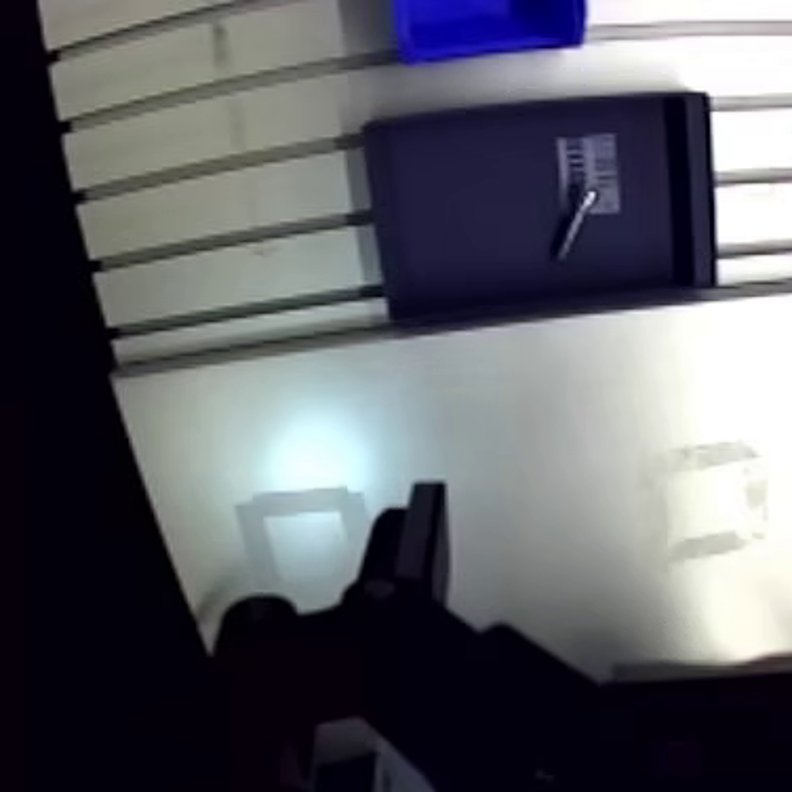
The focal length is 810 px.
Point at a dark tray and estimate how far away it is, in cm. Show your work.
Location: (445, 199)
Edges: (374, 226), (714, 183)
Span in the image = sqrt((714 - 374)**2 + (226 - 183)**2) = 343 px
Physical span ~ 21.1 cm
Depth = focal length * physical span / span in the image = 810 * 21.1 / 343 = 49.8 cm
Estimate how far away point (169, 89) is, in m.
0.457
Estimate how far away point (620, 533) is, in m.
0.594
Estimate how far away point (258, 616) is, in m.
0.116
